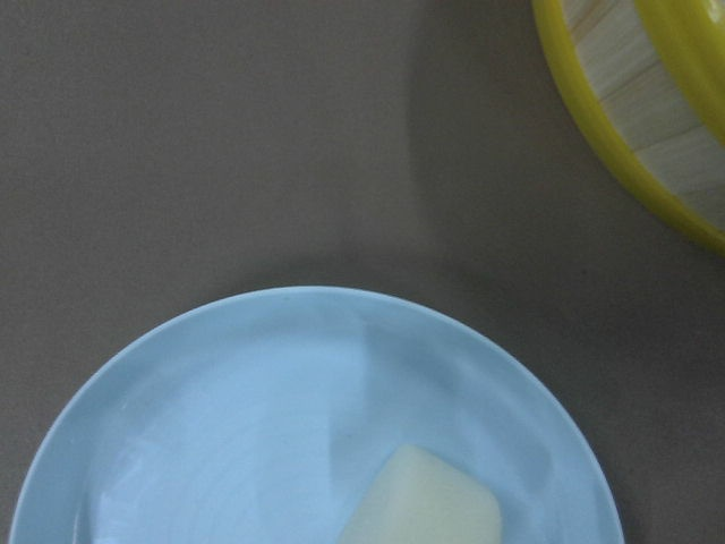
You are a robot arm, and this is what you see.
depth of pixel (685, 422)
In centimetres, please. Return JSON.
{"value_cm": 17.1}

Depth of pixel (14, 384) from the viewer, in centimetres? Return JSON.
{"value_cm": 17.4}

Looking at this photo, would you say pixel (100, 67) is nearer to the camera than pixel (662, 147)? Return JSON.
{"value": false}

